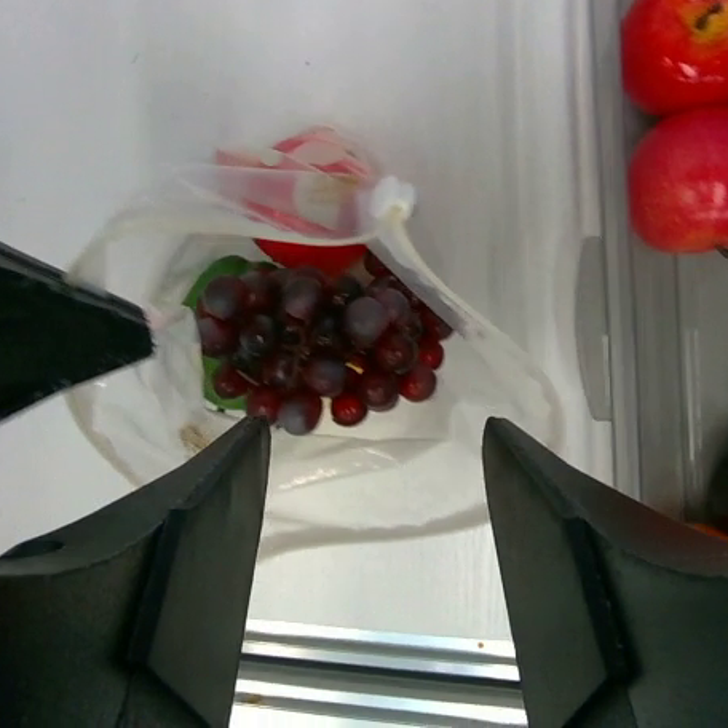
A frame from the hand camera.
Robot, how far forward along the approach axis is the red apple @ (703, 32) from your fingertips (centimeters)?
Answer: About 23.5cm
Can you confirm the bag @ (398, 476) lies to the right of the end effector? Reply YES or NO.
Answer: YES
Which side of the fingers is the red apple @ (703, 32) on, and how far over (centimeters)?
Answer: 16.2cm to the right
What distance is the bag from the camera at (centimeters)?
Answer: About 41.5cm
